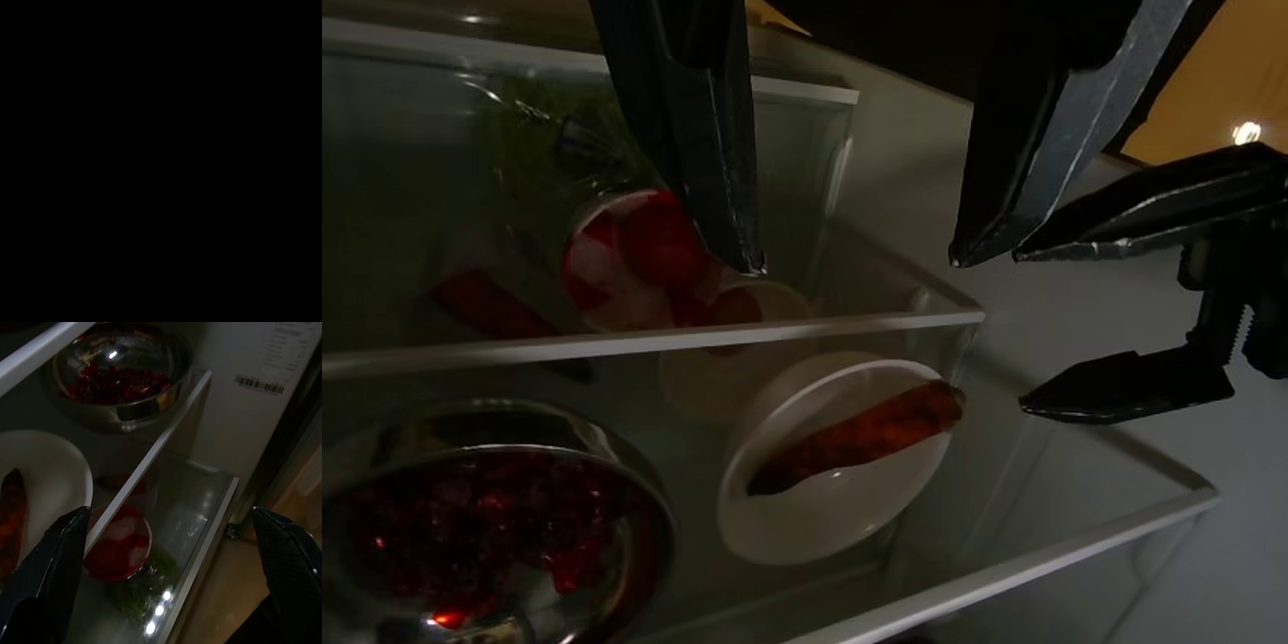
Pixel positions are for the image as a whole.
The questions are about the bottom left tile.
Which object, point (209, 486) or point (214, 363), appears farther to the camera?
point (209, 486)

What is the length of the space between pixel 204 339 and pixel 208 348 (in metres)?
0.014

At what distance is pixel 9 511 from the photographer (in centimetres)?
23.5

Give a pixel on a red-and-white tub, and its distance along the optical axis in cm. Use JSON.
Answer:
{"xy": [118, 544], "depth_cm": 44.8}

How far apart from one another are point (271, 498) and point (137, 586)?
33.8cm

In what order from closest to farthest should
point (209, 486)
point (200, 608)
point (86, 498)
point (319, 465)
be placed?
point (86, 498) → point (319, 465) → point (209, 486) → point (200, 608)

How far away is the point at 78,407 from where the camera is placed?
26.1 cm

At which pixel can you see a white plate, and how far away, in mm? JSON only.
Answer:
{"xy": [51, 476], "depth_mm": 271}

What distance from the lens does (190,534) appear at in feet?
1.726

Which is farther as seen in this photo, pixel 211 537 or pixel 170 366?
pixel 211 537

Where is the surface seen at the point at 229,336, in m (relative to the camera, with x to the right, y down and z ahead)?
(0.090, -0.192, 0.353)

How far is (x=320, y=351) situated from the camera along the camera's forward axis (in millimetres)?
342

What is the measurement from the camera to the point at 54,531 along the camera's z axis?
0.270ft

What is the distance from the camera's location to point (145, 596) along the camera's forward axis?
46.5cm

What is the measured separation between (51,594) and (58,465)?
0.218 m

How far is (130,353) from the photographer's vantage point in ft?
1.118

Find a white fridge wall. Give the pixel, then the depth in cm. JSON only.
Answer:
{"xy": [259, 396], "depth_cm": 40.7}

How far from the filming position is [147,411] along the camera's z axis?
0.918 feet

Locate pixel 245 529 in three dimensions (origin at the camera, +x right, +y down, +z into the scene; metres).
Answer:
(0.251, 0.139, 0.811)

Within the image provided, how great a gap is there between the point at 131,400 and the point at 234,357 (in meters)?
0.169
